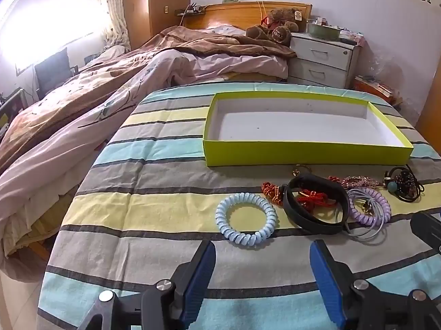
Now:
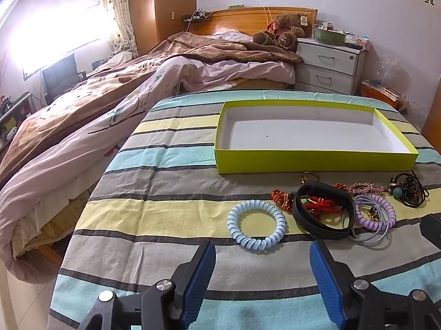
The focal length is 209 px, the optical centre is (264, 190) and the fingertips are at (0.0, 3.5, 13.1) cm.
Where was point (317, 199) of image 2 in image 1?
[309, 192]
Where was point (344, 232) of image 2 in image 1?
[338, 226]
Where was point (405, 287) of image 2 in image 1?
[401, 284]
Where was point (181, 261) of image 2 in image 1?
[172, 258]
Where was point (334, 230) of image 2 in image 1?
[327, 224]
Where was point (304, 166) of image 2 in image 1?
[296, 158]
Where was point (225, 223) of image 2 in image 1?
[213, 217]
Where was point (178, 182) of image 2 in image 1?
[166, 175]
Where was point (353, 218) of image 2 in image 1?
[347, 212]
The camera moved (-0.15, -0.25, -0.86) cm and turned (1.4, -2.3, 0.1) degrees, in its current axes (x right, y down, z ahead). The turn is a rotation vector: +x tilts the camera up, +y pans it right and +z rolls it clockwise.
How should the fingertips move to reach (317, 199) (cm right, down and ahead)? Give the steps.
In image 1: (309, 192)
Lens distortion: small
With the camera's turn undone = (309, 192) rotated by (-1.4, 2.3, -0.1) degrees = (318, 197)
Shift in y = 197 − 199 = -2 px, too small to triangulate
Depth by eye ≈ 20.2 cm
Right of the camera = (x − centre x) × depth / focal length = (317 − 264) × 20.2 / 209 = 5.1 cm
Down from the camera = (y − centre y) × depth / focal length = (199 − 190) × 20.2 / 209 = 0.9 cm
From the fingertips = (right, down, depth) − fingertips = (5.1, 0.9, 20.2) − (0.0, 3.5, 13.1) = (5.1, -2.6, 7.1) cm
Between the fingers? no
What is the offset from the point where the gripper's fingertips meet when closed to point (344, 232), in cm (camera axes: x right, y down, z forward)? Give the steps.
In image 1: (338, 226)
Lens distortion: small
With the camera's turn undone = (338, 226) rotated by (-1.4, 2.3, -0.1) degrees = (348, 232)
Shift in x = 348 − 344 = 4 px, too small to triangulate
Depth by eye ≈ 17.6 cm
Right of the camera ≈ 7.2 cm
Down from the camera ≈ 3.8 cm
From the fingertips = (right, down, depth) − fingertips = (7.2, 3.8, 17.6) − (0.0, 3.5, 13.1) = (7.2, 0.3, 4.5) cm
Between the fingers? no
